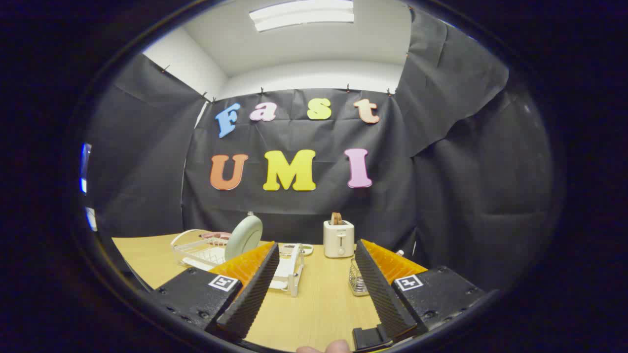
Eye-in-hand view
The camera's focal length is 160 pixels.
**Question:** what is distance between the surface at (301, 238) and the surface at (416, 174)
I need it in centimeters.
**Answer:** 91.1 cm

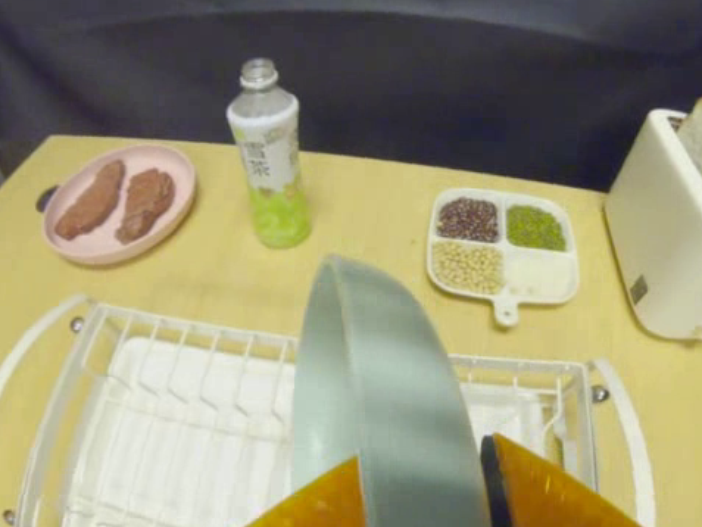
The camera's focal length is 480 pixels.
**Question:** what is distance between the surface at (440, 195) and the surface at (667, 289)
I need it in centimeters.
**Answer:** 26.7 cm

